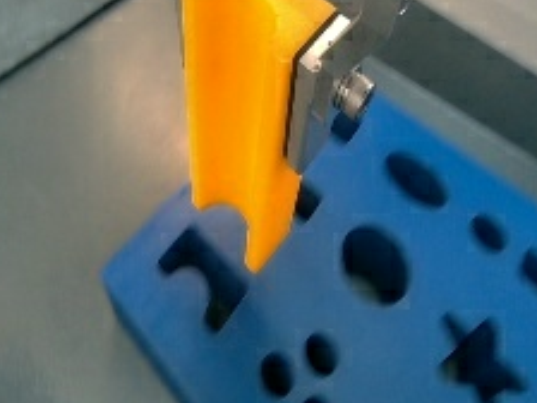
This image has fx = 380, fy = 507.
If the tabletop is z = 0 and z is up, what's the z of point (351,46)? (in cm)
19.3 cm.

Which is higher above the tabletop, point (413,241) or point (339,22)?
Point (339,22).

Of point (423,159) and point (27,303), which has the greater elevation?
Point (423,159).

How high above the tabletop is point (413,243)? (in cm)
4.9 cm.

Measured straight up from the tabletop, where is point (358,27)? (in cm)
19.6 cm.

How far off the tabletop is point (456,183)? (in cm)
5.0 cm.

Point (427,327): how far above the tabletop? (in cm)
5.0 cm.

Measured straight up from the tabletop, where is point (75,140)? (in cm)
0.0 cm.

